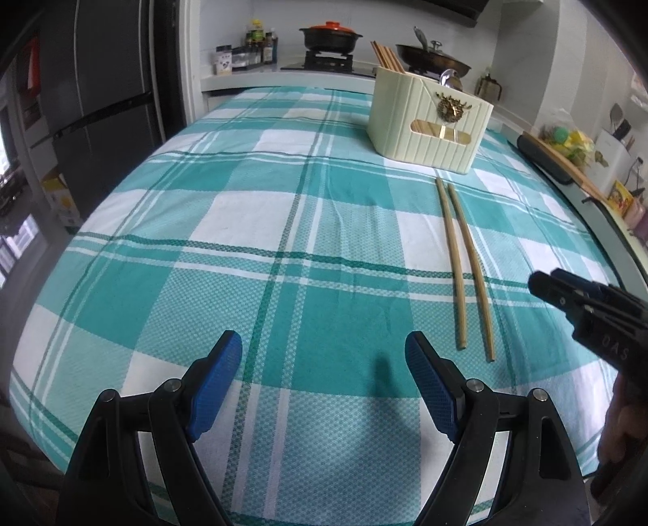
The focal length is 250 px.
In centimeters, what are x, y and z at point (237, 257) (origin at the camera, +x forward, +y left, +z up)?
(17.7, 6.2, 0.7)

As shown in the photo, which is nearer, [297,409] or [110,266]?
[297,409]

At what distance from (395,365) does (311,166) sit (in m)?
0.23

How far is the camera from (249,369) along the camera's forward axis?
125 mm

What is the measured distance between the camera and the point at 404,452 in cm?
9.9

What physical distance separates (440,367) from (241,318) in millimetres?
114

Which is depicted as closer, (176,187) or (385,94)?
(176,187)

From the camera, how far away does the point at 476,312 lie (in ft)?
0.53

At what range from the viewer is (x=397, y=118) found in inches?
10.51

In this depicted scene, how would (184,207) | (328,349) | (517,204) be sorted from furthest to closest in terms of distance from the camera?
(517,204)
(184,207)
(328,349)

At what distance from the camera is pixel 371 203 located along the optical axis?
0.774ft

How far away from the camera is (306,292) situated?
0.16 m

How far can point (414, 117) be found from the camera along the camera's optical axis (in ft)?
0.86

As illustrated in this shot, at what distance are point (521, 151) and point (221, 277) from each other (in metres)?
0.83

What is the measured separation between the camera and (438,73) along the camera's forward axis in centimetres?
66.6

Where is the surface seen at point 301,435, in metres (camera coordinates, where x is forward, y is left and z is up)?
(0.105, 0.010, -0.084)

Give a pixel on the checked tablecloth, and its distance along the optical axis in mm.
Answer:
(252, 219), 206 mm
